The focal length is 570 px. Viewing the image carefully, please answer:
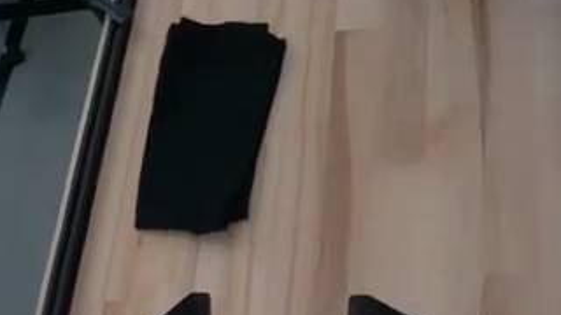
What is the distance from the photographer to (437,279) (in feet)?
1.593

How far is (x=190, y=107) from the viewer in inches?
23.74

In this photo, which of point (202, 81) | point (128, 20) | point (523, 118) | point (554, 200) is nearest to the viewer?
point (554, 200)

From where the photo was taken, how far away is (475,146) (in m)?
0.532

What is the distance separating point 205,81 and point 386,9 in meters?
0.202

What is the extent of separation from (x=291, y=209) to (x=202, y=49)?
0.208 m

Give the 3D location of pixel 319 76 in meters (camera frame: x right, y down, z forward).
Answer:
(0.039, -0.082, 0.605)

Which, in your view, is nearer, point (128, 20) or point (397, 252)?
point (397, 252)

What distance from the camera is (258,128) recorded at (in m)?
0.583

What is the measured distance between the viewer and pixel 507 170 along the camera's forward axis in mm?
515

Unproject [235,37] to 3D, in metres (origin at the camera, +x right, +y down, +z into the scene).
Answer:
(-0.050, -0.129, 0.633)

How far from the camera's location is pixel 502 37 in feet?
1.891

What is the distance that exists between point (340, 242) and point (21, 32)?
195.6 centimetres

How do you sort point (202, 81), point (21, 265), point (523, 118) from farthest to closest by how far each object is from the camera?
point (21, 265), point (202, 81), point (523, 118)

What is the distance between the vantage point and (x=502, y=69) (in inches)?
22.09

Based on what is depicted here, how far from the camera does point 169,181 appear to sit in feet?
1.873

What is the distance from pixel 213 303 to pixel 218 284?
0.019 m

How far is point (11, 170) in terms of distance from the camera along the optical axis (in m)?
1.818

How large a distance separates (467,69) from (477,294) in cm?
21.9

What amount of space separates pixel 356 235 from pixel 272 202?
3.47 inches

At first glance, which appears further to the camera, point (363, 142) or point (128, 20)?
point (128, 20)

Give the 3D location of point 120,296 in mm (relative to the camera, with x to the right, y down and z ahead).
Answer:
(-160, 138, 543)

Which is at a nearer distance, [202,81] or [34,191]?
[202,81]
